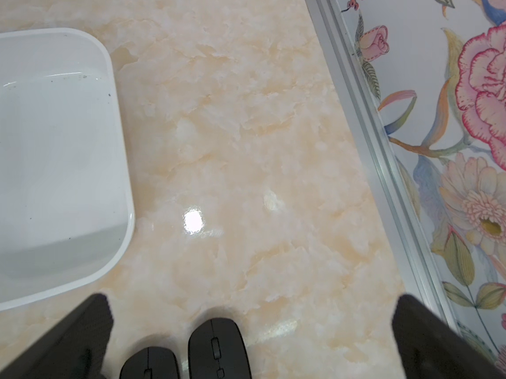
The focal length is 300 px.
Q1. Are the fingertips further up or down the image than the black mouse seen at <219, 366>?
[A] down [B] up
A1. [B]

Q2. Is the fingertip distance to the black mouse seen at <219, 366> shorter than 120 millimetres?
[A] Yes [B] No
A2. [B]

